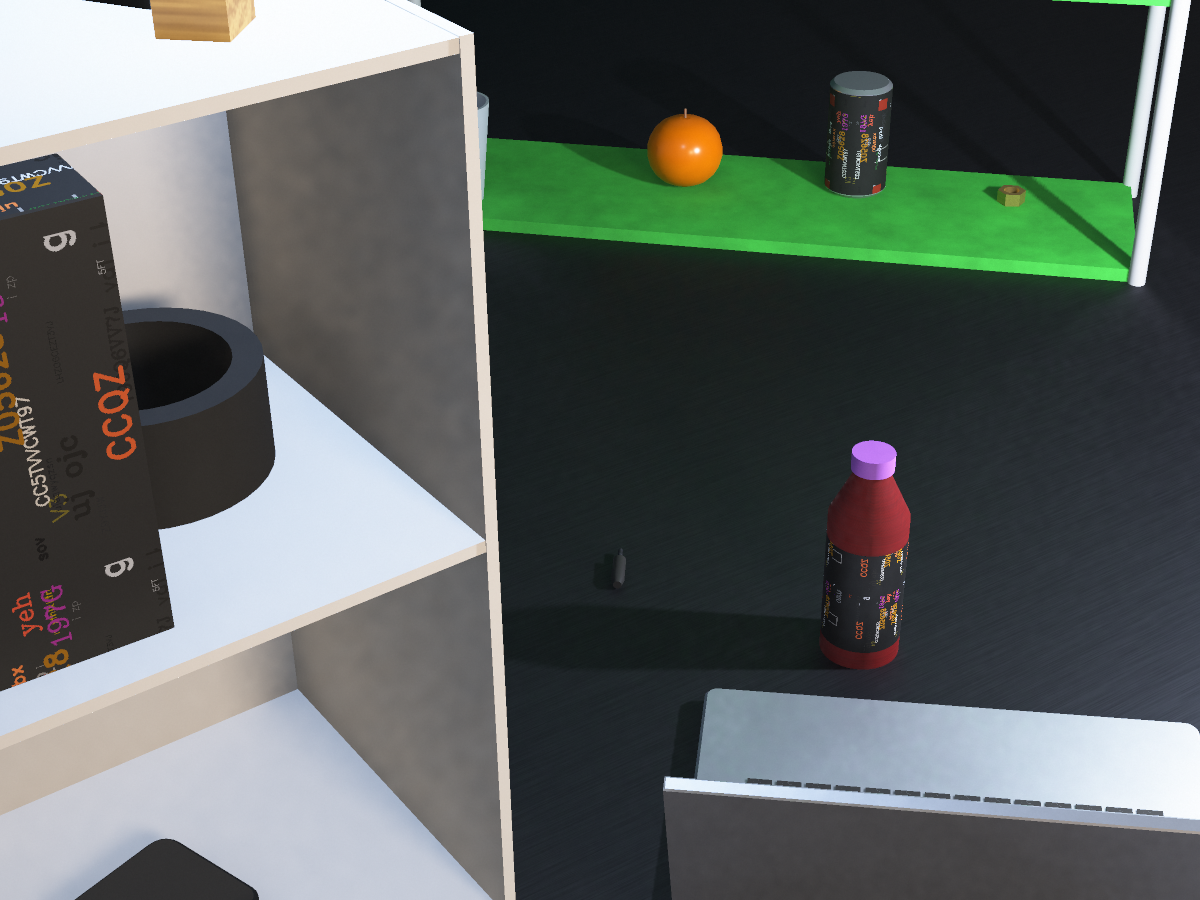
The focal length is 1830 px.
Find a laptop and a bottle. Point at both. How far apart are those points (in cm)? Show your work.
Laptop: at (928, 833), depth: about 92.3 cm
Bottle: at (865, 562), depth: about 125.8 cm
Gap across the image: about 11.7 cm
Depth gap = 125.8 - 92.3 = 33.5 cm
Distance = sqrt(gap across the image^2 + depth gap^2) = sqrt(11.7^2 + 33.5^2) = 35.5 cm
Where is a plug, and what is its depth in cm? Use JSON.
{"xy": [618, 569], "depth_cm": 139.7}
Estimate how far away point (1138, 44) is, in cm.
241.8
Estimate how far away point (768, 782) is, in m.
1.187
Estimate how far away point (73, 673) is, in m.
0.651
